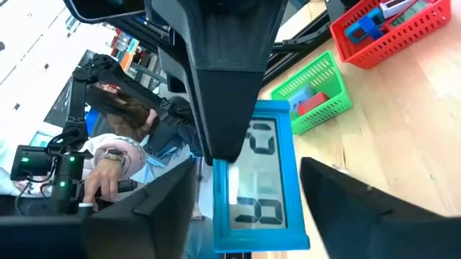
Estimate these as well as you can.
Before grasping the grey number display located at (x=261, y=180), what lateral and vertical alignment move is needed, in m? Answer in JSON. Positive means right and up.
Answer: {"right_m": 0.003, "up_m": 0.000}
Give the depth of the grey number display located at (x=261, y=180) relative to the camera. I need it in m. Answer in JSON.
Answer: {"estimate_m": 0.099}
